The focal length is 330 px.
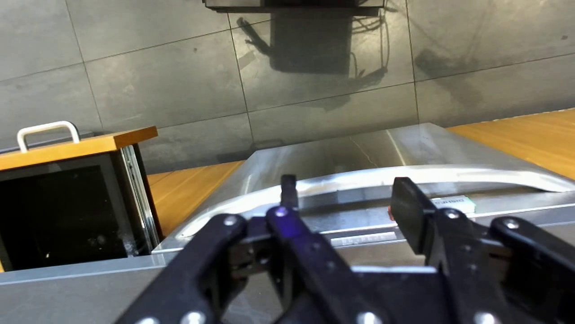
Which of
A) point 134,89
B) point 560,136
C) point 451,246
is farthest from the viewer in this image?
point 134,89

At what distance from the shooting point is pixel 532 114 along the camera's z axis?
1116 millimetres

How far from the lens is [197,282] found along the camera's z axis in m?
0.088

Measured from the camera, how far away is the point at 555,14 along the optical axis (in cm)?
108.9

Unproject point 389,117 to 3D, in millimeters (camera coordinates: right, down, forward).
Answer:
(370, -165, 1208)

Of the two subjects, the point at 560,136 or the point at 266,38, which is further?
the point at 266,38

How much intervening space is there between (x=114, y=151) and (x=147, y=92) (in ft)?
3.008

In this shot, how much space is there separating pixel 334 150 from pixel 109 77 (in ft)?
3.213

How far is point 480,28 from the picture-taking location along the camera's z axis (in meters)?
1.118

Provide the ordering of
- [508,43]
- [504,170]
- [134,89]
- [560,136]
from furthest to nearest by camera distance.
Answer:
[134,89], [508,43], [560,136], [504,170]

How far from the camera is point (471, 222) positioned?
4.84 inches

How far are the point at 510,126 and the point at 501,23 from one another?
1.273 ft

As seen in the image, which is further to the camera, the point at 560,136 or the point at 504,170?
the point at 560,136

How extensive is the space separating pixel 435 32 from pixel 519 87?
1.153 feet

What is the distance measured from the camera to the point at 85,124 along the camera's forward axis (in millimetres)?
1374

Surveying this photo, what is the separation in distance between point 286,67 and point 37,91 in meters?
1.048

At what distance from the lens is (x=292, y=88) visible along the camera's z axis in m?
1.230

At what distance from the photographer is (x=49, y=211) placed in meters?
0.553

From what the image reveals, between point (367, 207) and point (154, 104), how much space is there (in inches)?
43.23

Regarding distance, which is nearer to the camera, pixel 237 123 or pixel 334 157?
pixel 334 157

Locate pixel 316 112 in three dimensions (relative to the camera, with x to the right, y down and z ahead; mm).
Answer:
(108, -189, 1236)

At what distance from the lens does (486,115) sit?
117.4 cm

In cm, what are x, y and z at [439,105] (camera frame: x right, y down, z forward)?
(54.1, -20.6, 118.2)
